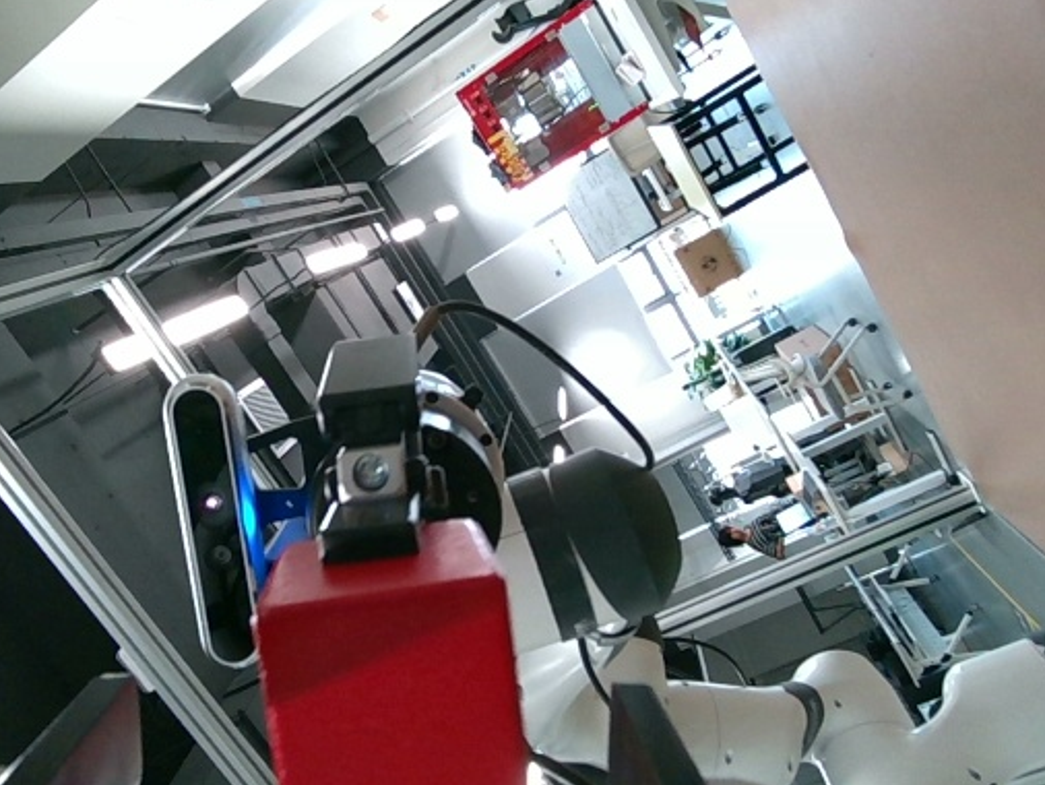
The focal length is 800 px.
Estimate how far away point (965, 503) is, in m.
1.477
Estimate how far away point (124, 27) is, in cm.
297.1
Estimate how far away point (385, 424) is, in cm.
17.6
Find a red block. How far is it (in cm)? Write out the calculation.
Pixel: (385, 653)
Endpoints: (266, 698), (513, 661)
Size in pixels = sqrt((513 - 266)**2 + (698 - 661)**2) = 250 px
Physical size ~ 4.3 cm
Depth = focal length * physical size / size in pixels = 800 * 4.3 / 250 = 13.8 cm
